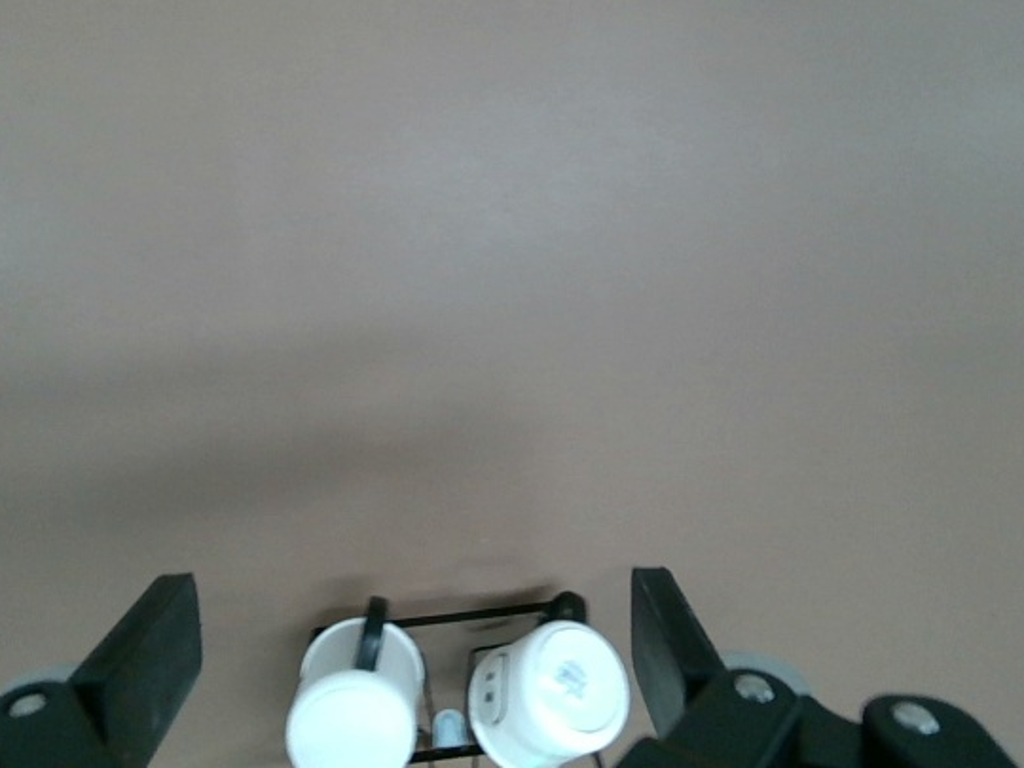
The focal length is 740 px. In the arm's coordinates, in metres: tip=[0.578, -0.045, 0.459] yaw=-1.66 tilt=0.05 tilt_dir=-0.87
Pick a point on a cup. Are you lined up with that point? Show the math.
Cup: pixel (547, 693)
Where the gripper would land: (427, 344)
Error right in the picture ~ 0.076 m
Error up in the picture ~ -0.219 m
Picture right, in the arm's axes = (cos(yaw), sin(yaw)) = (cos(-1.66), sin(-1.66)) = (-0.089, -0.996)
Picture up, in the arm's axes = (-sin(yaw), cos(yaw)) = (0.996, -0.089)
Move = error right * picture right + error up * picture up = 0.076 * (-0.089, -0.996) + (-0.219) * (0.996, -0.089) = (-0.225, -0.056) m
Goal = tip + move = (0.578, -0.045) + (-0.225, -0.056) = (0.353, -0.101) m
Length of the move = sqrt((-0.225)**2 + (-0.056)**2) = 0.232 m
Lined up (within 0.02 m)? 0.232 >= 0.02, so no
